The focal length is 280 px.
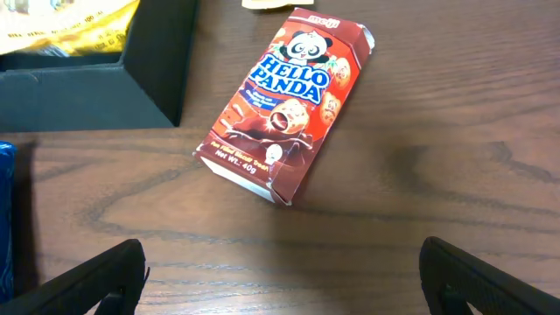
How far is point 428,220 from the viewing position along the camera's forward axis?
194mm

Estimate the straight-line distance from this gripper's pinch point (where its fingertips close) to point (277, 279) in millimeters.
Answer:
104

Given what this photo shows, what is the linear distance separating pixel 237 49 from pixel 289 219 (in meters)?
0.164

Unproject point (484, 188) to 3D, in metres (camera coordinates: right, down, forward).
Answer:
(0.146, 0.023, 0.199)

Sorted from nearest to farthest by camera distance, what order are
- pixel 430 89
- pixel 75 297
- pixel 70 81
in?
pixel 75 297 → pixel 70 81 → pixel 430 89

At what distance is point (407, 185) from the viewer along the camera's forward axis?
0.204 meters

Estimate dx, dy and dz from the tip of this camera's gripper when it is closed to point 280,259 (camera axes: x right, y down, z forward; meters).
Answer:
(0.002, 0.035, 0.097)

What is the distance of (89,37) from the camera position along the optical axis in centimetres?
18.1

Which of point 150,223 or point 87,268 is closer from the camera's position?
point 87,268

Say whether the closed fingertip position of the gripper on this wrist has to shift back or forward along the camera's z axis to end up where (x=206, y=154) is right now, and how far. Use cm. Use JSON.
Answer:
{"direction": "forward", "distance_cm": 8.7}

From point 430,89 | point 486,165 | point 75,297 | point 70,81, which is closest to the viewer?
point 75,297

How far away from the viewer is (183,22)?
25.7 centimetres

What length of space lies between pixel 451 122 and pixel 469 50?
7.7 centimetres

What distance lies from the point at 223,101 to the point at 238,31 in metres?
0.080

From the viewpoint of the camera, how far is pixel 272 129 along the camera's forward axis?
18.1 centimetres

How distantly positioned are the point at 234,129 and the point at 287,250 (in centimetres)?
8.9

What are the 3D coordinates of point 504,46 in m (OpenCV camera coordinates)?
(0.196, -0.095, 0.243)

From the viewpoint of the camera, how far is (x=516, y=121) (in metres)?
0.216

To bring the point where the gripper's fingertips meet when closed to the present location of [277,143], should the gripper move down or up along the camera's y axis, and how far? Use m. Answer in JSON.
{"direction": "up", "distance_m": 0.043}

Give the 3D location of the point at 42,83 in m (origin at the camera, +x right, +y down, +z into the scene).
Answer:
(-0.149, -0.046, 0.178)

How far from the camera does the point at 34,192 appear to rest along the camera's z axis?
225 millimetres

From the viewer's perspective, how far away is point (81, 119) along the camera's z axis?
223 mm

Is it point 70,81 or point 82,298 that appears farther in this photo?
point 70,81

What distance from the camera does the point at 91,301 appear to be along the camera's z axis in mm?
73

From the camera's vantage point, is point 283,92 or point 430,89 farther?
point 430,89

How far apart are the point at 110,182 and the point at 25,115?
81 millimetres

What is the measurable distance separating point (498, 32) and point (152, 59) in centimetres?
29.1
